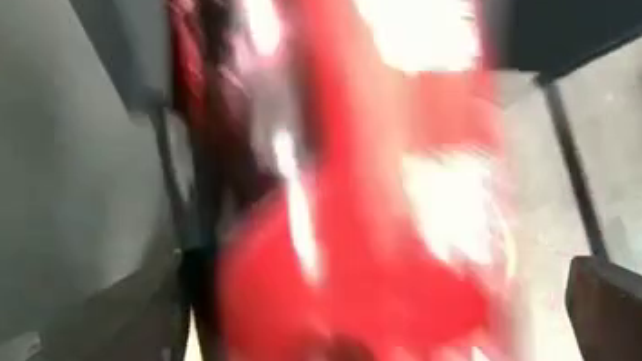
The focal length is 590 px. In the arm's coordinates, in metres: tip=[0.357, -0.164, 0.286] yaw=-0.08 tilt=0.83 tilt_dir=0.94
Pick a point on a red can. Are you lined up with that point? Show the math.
Red can: at (334, 126)
Spot straight below the gripper: (379, 281)
Offset right in the picture: about -0.023 m
Offset up in the picture: about 0.018 m
Picture right, in the arm's axes = (cos(yaw), sin(yaw)) = (cos(-0.08), sin(-0.08)) = (0.997, -0.080)
Picture up, in the arm's axes = (-sin(yaw), cos(yaw)) = (0.080, 0.997)
Move = offset right * picture right + offset up * picture up = -0.023 * (0.997, -0.080) + 0.018 * (0.080, 0.997) = (-0.021, 0.020) m
Target = tip + move = (0.357, -0.164) + (-0.021, 0.020) = (0.336, -0.144) m
Distance to move = sqrt((-0.021)^2 + 0.020^2) = 0.029 m
Lined up (within 0.02 m)? 0.029 >= 0.02, so no
